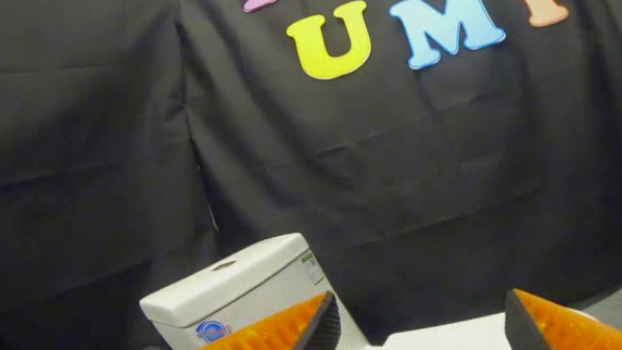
* **lens-to-spot at (508, 251) distance:** 37.9 inches
* **lens-to-spot at (325, 48) distance:** 47.7 inches
* **lens-to-spot at (432, 160) distance:** 41.5 inches
* **lens-to-spot at (220, 174) distance:** 50.6 inches
* **lens-to-spot at (367, 129) distance:** 44.8 inches
* **lens-to-spot at (140, 244) distance:** 42.5 inches
